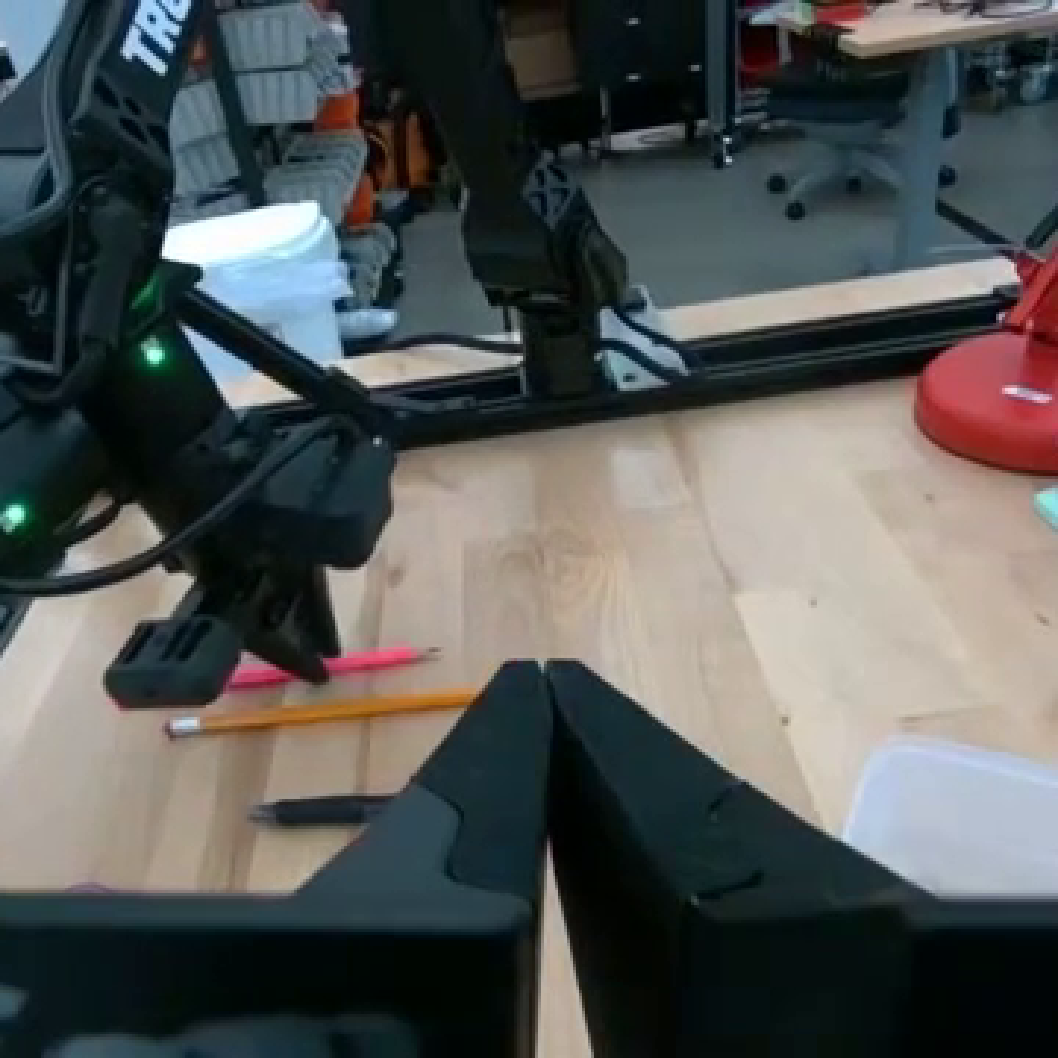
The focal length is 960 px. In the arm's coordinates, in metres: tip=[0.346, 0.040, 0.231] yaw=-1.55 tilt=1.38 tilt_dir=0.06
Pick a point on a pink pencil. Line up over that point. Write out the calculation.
Pink pencil: pixel (398, 656)
Going straight down, the gripper lands: below the picture
Gap right in the picture: about -0.080 m
Gap up in the picture: about 0.304 m
Picture right, in the arm's axes = (cos(yaw), sin(yaw)) = (cos(-1.55), sin(-1.55)) = (0.021, -1.000)
Picture up, in the arm's axes = (-sin(yaw), cos(yaw)) = (1.000, 0.021)
Move = gap right * picture right + gap up * picture up = -0.080 * (0.021, -1.000) + 0.304 * (1.000, 0.021) = (0.302, 0.086) m
New position = tip + move = (0.346, 0.040) + (0.302, 0.086) = (0.648, 0.126) m
Distance to move = sqrt(0.302^2 + 0.086^2) = 0.314 m
Lined up already (within 0.02 m)? 0.314 >= 0.02, so no
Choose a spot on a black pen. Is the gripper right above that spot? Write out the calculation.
Black pen: pixel (295, 809)
Going straight down, the gripper lands: below the picture
Gap right in the picture: about -0.121 m
Gap up in the picture: about 0.207 m
Picture right, in the arm's axes = (cos(yaw), sin(yaw)) = (cos(-1.55), sin(-1.55)) = (0.021, -1.000)
Picture up, in the arm's axes = (-sin(yaw), cos(yaw)) = (1.000, 0.021)
Move = gap right * picture right + gap up * picture up = -0.121 * (0.021, -1.000) + 0.207 * (1.000, 0.021) = (0.204, 0.125) m
New position = tip + move = (0.346, 0.040) + (0.204, 0.125) = (0.550, 0.165) m
Distance to move = sqrt(0.204^2 + 0.125^2) = 0.239 m
Lined up (within 0.02 m)? 0.239 >= 0.02, so no
